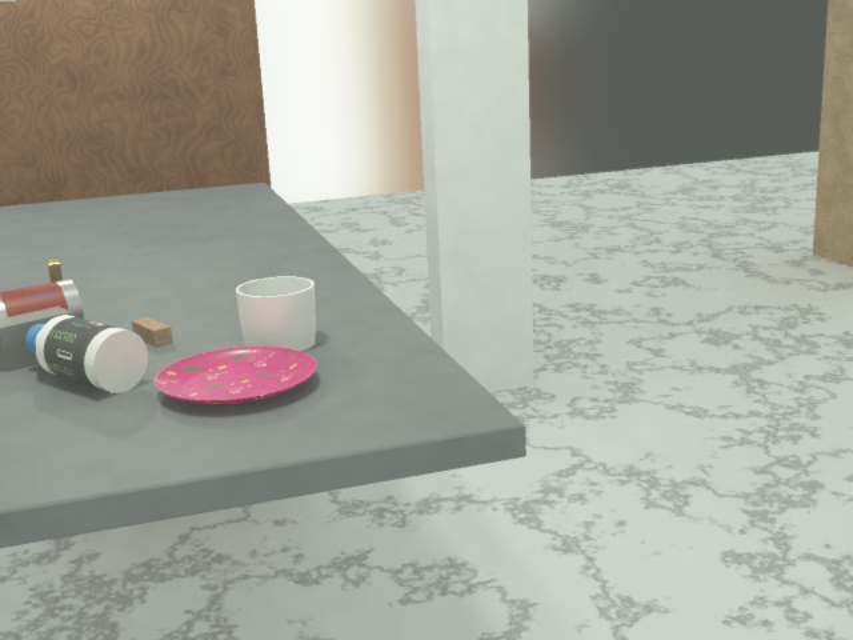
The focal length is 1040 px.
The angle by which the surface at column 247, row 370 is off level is 1 degree.
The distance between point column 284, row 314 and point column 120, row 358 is 17 centimeters.
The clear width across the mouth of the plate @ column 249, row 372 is 15 centimeters.
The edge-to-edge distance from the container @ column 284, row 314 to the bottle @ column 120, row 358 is 11 centimeters.
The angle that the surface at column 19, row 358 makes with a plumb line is 0 degrees.
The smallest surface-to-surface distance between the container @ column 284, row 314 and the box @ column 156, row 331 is 8 centimeters.
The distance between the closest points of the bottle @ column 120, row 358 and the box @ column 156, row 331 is 7 centimeters.
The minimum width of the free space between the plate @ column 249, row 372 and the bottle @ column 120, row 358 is 2 centimeters.
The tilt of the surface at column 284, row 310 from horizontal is 88 degrees.
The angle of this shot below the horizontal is 17 degrees.
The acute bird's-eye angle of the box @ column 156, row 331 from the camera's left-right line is 50 degrees.
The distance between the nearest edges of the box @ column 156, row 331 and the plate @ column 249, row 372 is 10 centimeters.
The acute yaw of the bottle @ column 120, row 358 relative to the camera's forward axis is 51 degrees.
